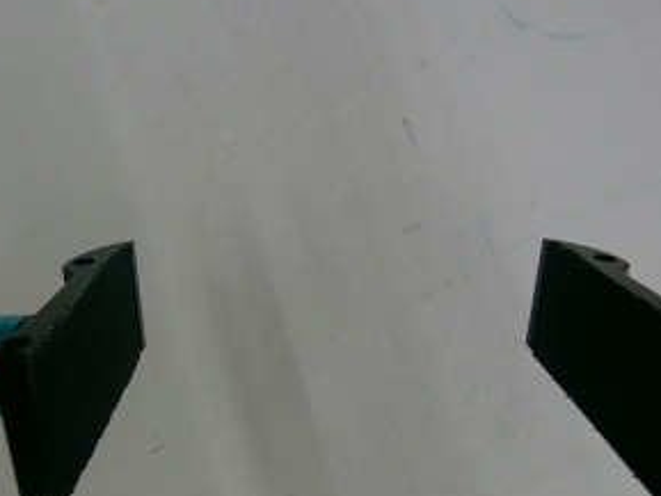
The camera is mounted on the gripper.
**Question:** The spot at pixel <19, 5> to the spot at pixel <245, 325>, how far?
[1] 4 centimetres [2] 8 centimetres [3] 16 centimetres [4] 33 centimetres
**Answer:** [3]

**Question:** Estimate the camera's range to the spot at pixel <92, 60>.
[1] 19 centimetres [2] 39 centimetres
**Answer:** [1]

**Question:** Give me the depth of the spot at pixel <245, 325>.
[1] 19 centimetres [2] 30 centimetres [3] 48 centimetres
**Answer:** [1]

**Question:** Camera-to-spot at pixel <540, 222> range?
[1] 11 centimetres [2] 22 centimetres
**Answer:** [2]

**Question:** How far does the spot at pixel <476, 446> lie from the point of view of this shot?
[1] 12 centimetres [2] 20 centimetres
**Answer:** [2]

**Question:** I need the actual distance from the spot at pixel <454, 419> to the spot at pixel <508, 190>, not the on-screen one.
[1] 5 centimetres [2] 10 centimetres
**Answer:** [2]

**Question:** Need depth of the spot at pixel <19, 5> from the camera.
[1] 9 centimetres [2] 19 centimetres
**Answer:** [2]

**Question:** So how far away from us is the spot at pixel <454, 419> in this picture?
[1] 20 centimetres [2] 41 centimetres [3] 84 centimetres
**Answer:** [1]

